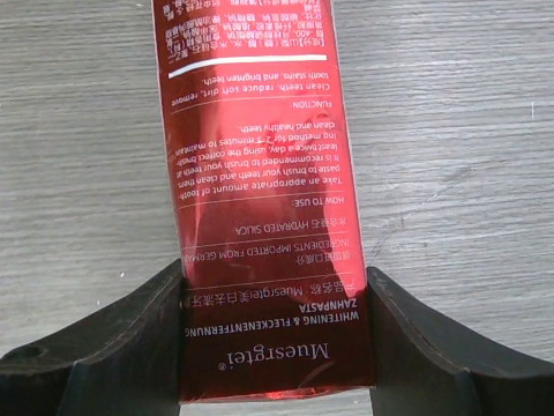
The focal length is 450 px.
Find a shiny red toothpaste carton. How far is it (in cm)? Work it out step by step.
Position in the image: (259, 148)
Edges: (170, 176), (350, 163)
Span in the image = √((350 − 170)² + (176 − 163)²) = 180 px
Real span ≈ 5.4 cm
Depth = focal length × real span / span in the image = 450 × 5.4 / 180 = 13.5 cm
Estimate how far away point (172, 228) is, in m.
0.220
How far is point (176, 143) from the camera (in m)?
0.134
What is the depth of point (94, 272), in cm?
22.0
